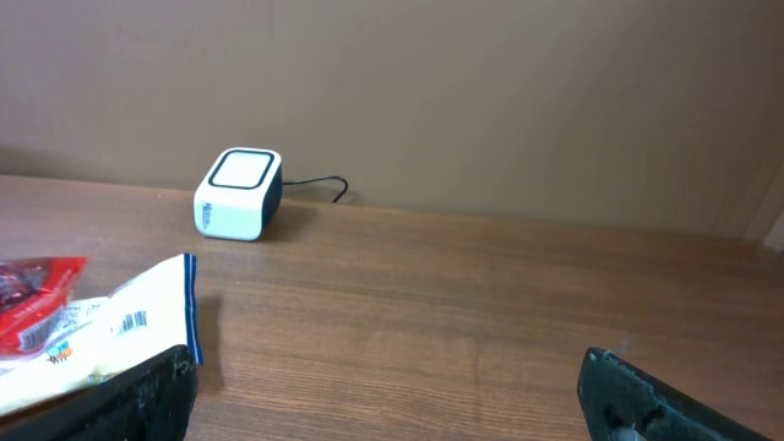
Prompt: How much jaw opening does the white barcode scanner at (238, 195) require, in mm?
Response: Close to 107 millimetres.

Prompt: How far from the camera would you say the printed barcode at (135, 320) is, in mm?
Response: Somewhere near 302 millimetres.

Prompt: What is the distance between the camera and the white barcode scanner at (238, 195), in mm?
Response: It's about 493 millimetres away.

